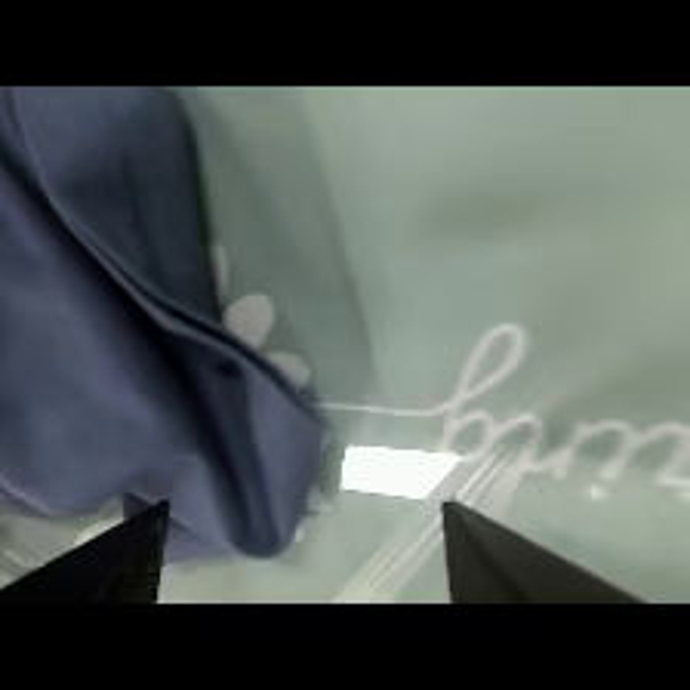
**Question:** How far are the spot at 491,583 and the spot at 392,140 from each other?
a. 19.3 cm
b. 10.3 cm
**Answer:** b

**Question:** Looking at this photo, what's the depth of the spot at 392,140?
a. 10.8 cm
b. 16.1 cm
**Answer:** b

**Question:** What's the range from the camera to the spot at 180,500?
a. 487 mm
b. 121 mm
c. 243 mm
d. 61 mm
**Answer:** c

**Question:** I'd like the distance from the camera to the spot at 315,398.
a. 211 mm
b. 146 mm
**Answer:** a

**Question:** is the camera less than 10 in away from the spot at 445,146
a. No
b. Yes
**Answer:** b

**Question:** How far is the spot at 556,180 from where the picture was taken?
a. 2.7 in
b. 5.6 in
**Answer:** b

